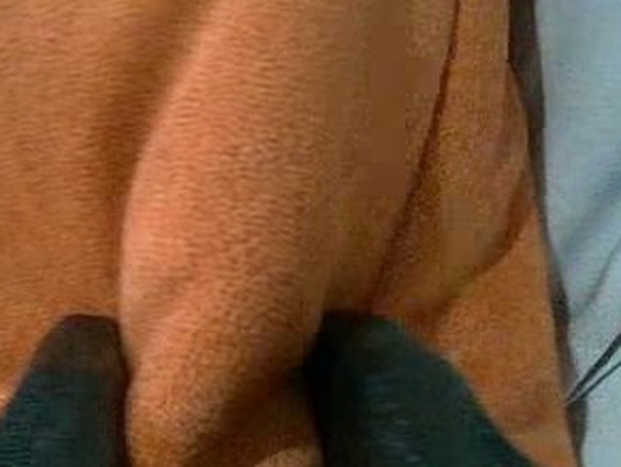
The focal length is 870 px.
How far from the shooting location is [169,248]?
82mm

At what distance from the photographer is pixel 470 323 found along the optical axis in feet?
0.40

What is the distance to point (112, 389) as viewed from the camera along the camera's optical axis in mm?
80

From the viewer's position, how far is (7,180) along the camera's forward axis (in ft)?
0.34

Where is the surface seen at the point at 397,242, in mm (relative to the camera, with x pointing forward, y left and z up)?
(115, -11, -1)

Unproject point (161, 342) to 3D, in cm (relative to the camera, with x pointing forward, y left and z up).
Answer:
(8.0, 1.4, -1.0)

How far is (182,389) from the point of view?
3.07 inches

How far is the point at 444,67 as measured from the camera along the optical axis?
0.399ft

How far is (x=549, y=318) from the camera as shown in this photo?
12.3cm

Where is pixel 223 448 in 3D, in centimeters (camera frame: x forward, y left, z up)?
(7.9, 0.8, -2.0)

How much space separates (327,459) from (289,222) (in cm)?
2.3

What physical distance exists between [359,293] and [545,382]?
32 millimetres

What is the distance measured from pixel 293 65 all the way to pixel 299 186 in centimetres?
1.3

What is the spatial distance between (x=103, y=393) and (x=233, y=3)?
43mm

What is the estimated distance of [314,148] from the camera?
3.41 inches

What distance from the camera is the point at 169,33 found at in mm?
96

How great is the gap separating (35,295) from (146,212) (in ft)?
0.09
